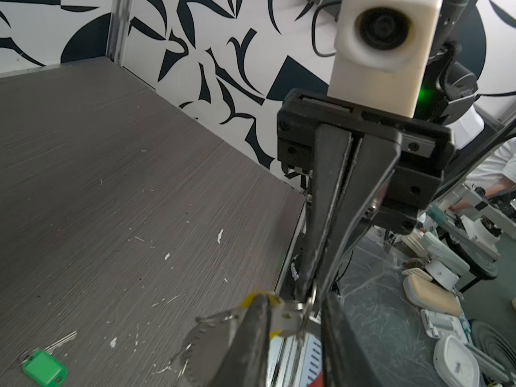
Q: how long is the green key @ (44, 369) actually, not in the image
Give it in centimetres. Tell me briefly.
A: About 5.0 centimeters.
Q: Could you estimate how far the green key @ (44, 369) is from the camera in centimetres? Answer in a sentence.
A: That's 31.1 centimeters.
